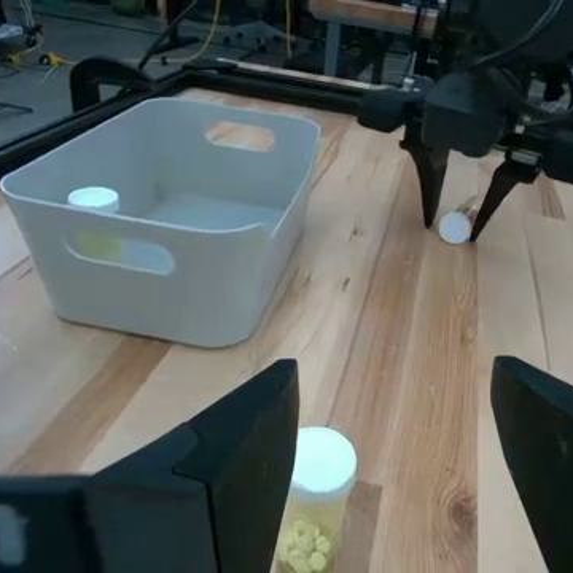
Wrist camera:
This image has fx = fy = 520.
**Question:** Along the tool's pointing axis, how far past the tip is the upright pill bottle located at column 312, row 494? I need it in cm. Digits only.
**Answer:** 4.4

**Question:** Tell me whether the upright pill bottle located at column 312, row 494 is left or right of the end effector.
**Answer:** left

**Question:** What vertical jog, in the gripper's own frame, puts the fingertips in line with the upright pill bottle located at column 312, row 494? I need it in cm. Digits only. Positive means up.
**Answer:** -6.9

